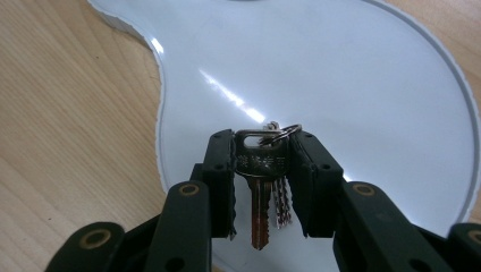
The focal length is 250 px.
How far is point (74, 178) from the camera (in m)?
0.147
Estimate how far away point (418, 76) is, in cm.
13.4
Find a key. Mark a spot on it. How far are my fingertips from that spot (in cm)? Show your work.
Where the fingertips would meet: at (259, 150), depth ≈ 11.2 cm
Key: at (262, 161), depth ≈ 9.9 cm
Forward = object depth − fingertip depth = 9.9 − 11.2 = -1.3 cm
Right of the fingertips ≈ 0.0 cm
Down from the fingertips ≈ 0.4 cm
Distance = √(forward² + right² + down²) = √((-1.3)² + 0.0² + 0.4²) = 1.4 cm
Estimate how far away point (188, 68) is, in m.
0.139
